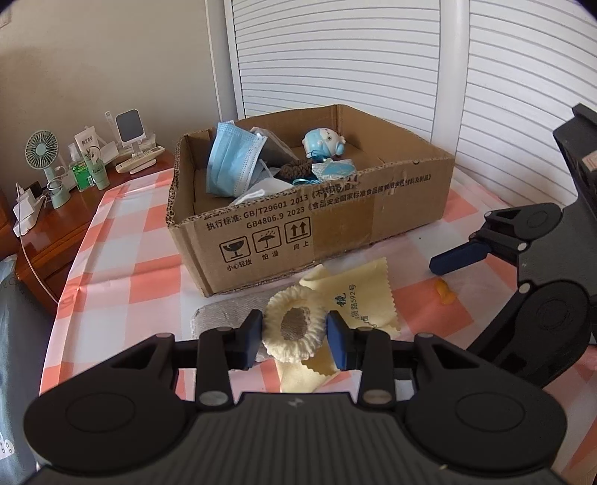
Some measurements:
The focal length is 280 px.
distance camera the grey cloth at (219, 316)
No need to be exact. Reply in plain English.
Measured from the camera, the grey cloth at (219, 316) is 19 centimetres away.

distance camera the checked cloth at (123, 261)
No need to be exact. Reply in plain English.
Measured from the camera, the checked cloth at (123, 261) is 26 centimetres away.

distance camera the blue plush toy at (322, 143)
No need to be exact. Reply in plain English.
Measured from the camera, the blue plush toy at (322, 143) is 33 centimetres away.

distance camera the wooden nightstand at (56, 223)
No need to be exact. Reply in plain English.
Measured from the camera, the wooden nightstand at (56, 223) is 46 centimetres away.

distance camera the yellow cloth at (354, 298)
No need to be exact. Reply in plain English.
Measured from the camera, the yellow cloth at (354, 298) is 20 centimetres away.

